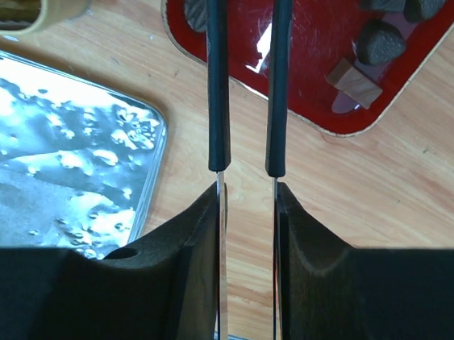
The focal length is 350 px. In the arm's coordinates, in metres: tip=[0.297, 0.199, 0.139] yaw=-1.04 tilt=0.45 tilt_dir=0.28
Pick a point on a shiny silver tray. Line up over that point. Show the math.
Shiny silver tray: pixel (44, 144)
Where the gripper would land: (237, 103)
Error right in the picture ≈ -0.143 m
Error up in the picture ≈ -0.026 m
Picture right, in the arm's axes = (cos(yaw), sin(yaw)) = (cos(-1.04), sin(-1.04)) = (0.506, -0.862)
Picture up, in the arm's axes = (-sin(yaw), cos(yaw)) = (0.862, 0.506)
Move = error right × picture right + error up × picture up = -0.143 × (0.506, -0.862) + (-0.026) × (0.862, 0.506) = (-0.095, 0.110) m
New position = tip + move = (0.297, 0.199) + (-0.095, 0.110) = (0.202, 0.309) m
Length of the move = √((-0.095)² + 0.110²) = 0.145 m
Lined up already (within 0.02 m)? 0.145 ≥ 0.02, so no
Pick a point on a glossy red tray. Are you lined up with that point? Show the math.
Glossy red tray: pixel (330, 19)
Where the gripper would land: (237, 103)
Error right in the picture ≈ 0.065 m
Error up in the picture ≈ 0.059 m
Picture right, in the arm's axes = (cos(yaw), sin(yaw)) = (cos(-1.04), sin(-1.04)) = (0.506, -0.862)
Picture up, in the arm's axes = (-sin(yaw), cos(yaw)) = (0.862, 0.506)
Move = error right × picture right + error up × picture up = 0.065 × (0.506, -0.862) + 0.059 × (0.862, 0.506) = (0.084, -0.026) m
New position = tip + move = (0.297, 0.199) + (0.084, -0.026) = (0.381, 0.173) m
Length of the move = √(0.084² + (-0.026)²) = 0.088 m
Lined up (within 0.02 m)? 0.088 ≥ 0.02, so no
